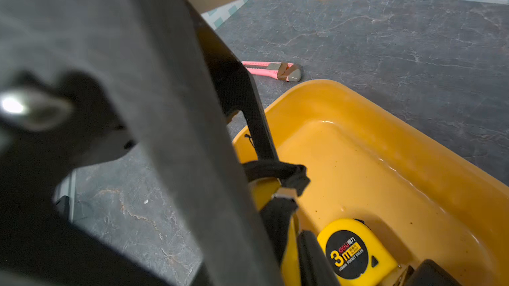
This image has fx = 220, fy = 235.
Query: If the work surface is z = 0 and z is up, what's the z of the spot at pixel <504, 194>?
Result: About 6.3 centimeters
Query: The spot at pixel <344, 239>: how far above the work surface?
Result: About 3.0 centimeters
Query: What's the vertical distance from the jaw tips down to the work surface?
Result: About 16.2 centimeters
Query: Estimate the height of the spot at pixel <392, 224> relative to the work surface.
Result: About 0.0 centimeters
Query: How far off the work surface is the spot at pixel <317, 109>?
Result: About 2.2 centimeters
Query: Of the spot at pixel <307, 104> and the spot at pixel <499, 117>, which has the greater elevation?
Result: The spot at pixel <307, 104>
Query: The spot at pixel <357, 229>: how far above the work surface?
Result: About 2.9 centimeters
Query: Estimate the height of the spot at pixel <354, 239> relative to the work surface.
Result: About 2.9 centimeters
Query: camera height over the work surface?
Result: About 25.9 centimeters
